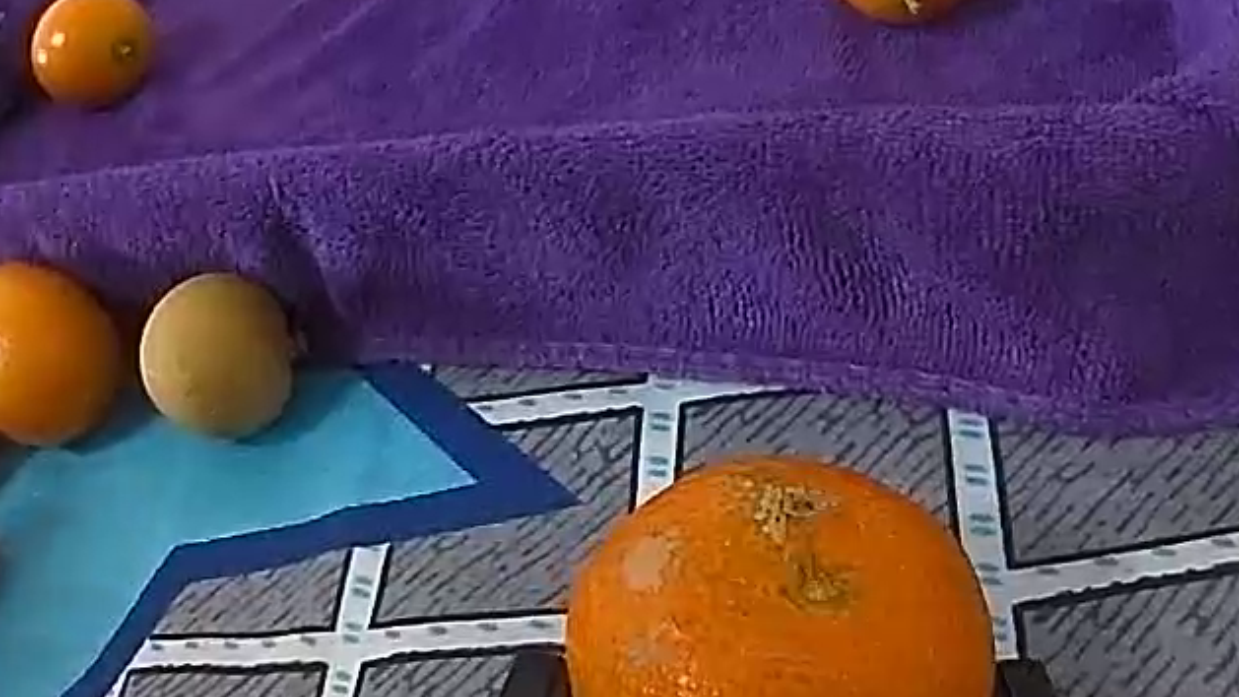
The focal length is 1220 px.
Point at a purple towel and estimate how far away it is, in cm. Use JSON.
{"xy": [509, 67], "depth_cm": 24.0}
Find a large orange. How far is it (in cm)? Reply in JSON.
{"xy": [781, 644], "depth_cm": 9.9}
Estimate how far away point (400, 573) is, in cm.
16.2
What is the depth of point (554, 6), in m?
0.254
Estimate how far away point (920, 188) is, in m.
0.146
